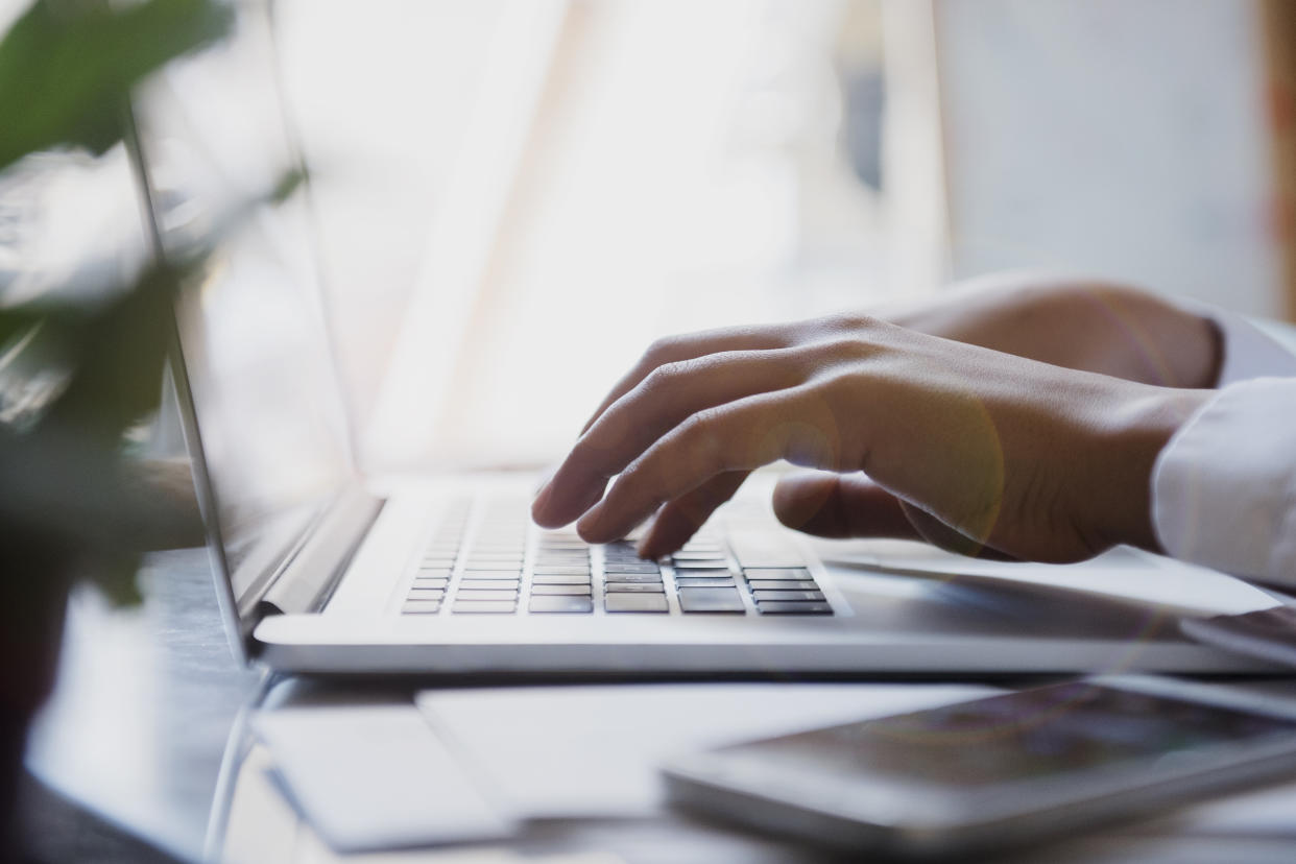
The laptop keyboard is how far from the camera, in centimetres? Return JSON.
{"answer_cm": 38.7}
